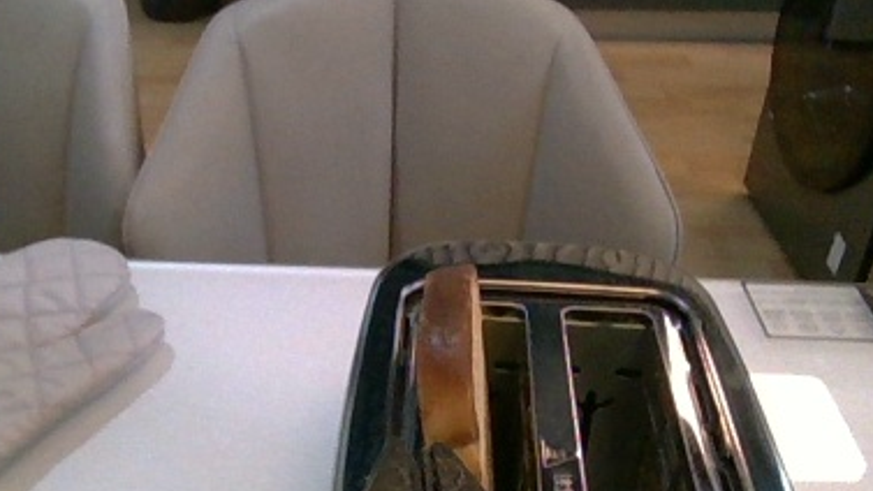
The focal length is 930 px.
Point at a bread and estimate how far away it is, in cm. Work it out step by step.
Pixel: (450, 380)
Opposite edges: (415, 383), (484, 378)
Size in the image = √((484 − 415)² + (383 − 378)²) = 69 px
Real size ≈ 2.4 cm
Distance from the camera = focal length × real size ÷ size in the image = 930 × 2.4 ÷ 69 = 32.3 cm
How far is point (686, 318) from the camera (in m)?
0.388
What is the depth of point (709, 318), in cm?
38.5
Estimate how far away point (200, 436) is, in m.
0.598
